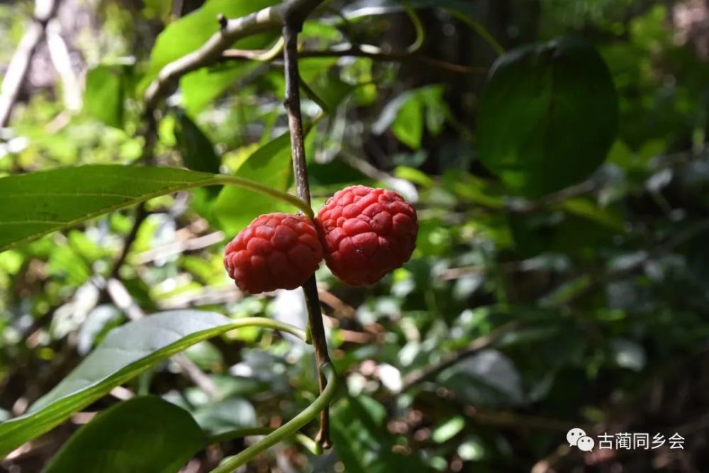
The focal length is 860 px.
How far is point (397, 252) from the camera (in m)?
0.20
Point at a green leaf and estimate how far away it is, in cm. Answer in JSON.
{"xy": [546, 115], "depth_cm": 27.0}
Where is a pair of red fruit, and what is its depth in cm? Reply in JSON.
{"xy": [333, 235], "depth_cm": 19.7}
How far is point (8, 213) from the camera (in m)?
0.19
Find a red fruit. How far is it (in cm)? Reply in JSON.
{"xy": [274, 253], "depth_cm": 18.6}
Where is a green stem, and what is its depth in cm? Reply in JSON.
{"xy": [264, 431], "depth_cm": 22.6}
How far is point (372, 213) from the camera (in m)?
0.20
